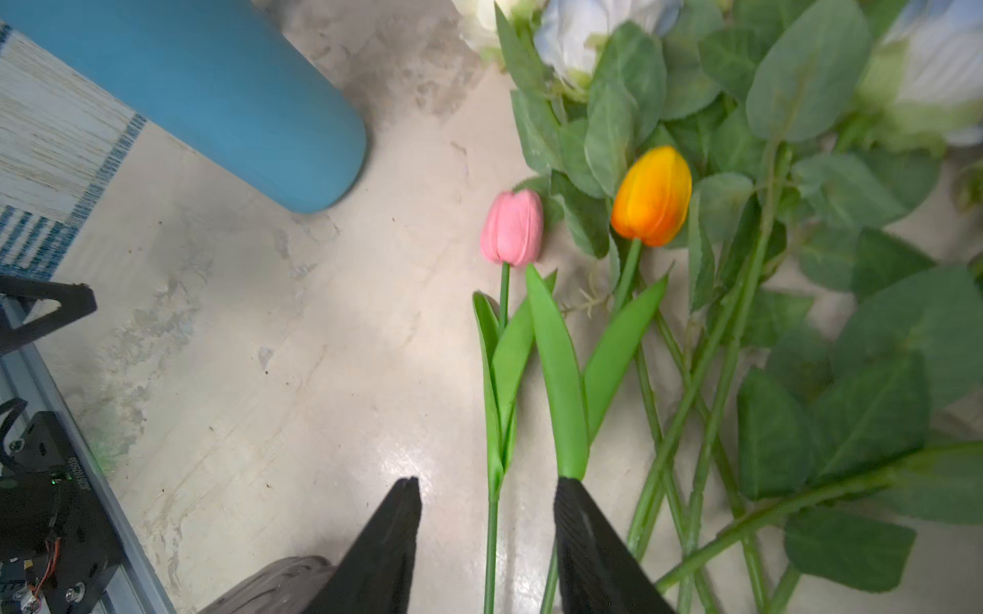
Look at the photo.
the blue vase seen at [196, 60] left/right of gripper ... Left
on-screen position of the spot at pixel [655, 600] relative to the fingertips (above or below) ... Below
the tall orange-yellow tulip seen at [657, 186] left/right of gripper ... Right
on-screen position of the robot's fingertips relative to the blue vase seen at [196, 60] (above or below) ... Below
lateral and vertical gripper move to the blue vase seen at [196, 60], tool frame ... 157 mm to the left and 114 mm up
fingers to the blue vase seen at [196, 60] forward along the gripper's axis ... 155 mm
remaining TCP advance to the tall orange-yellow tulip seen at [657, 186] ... 112 mm
